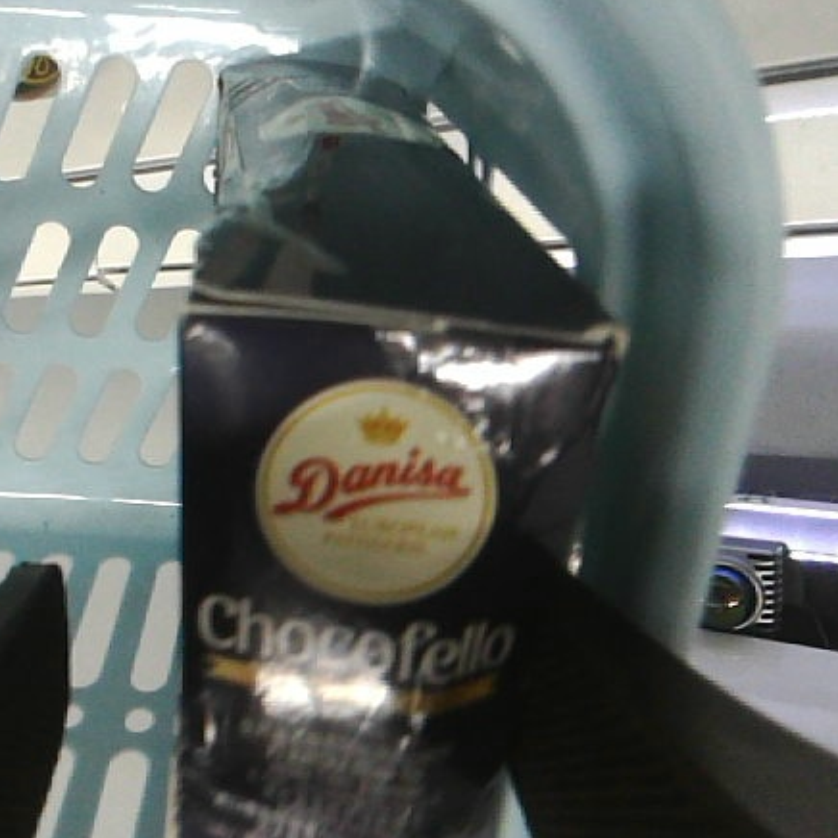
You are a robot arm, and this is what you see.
How distant is the cookies seen at column 373, row 598 from the gripper fingertips in millimetres? No need to be exact. Answer in a sentence.
The Euclidean distance from the gripper fingertips to the cookies seen at column 373, row 598 is 32 millimeters.
